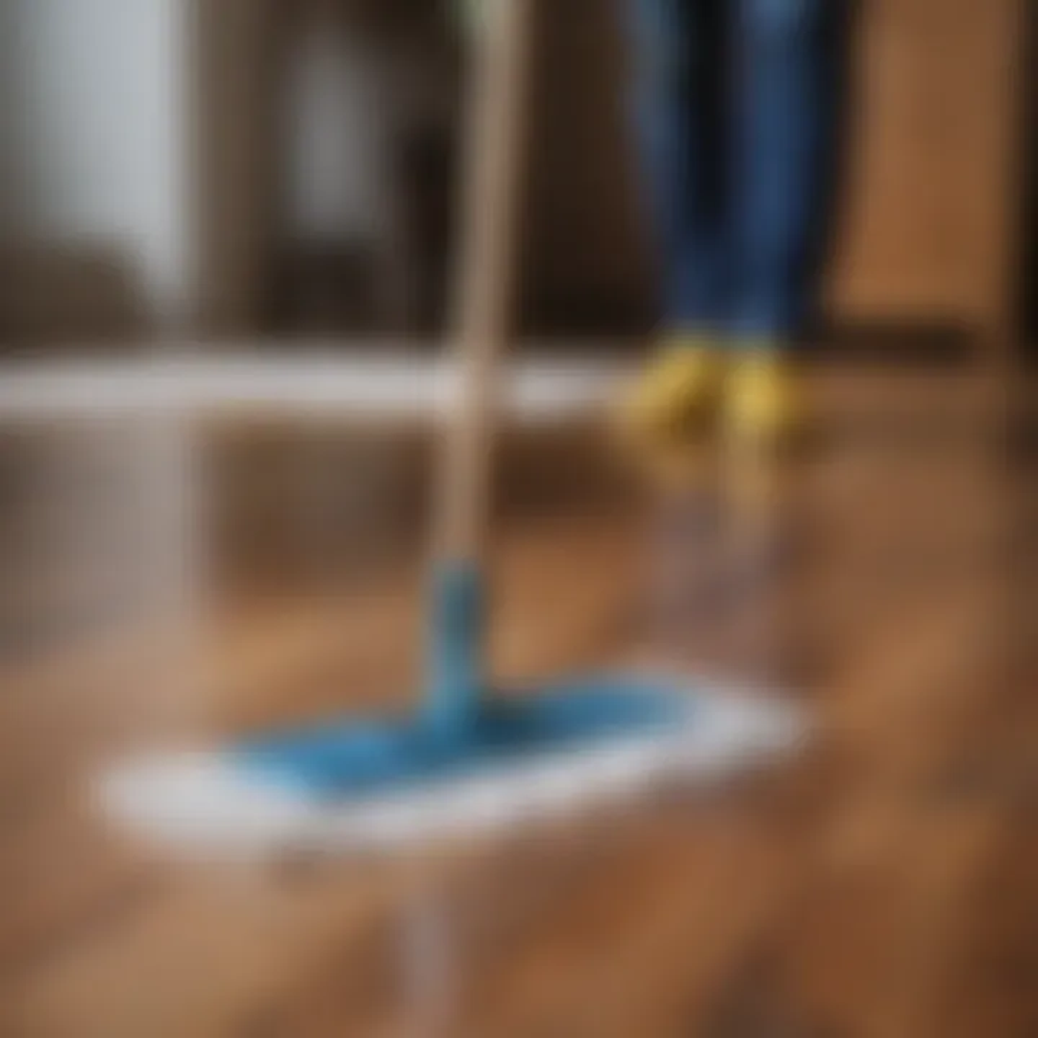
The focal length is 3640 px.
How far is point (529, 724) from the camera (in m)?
2.58
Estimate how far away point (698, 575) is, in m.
3.12
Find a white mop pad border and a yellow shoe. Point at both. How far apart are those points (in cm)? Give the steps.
White mop pad border: pixel (454, 802), depth ≈ 244.7 cm
Yellow shoe: pixel (676, 395), depth ≈ 406.8 cm
Offset in the image plane ≈ 39.5 cm
Depth offset = 406.8 - 244.7 = 162.1 cm
Straight-line distance = sqrt(offset in the image plane^2 + depth offset^2) = sqrt(39.5^2 + 162.1^2) = 166.8 cm
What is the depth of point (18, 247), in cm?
431.4
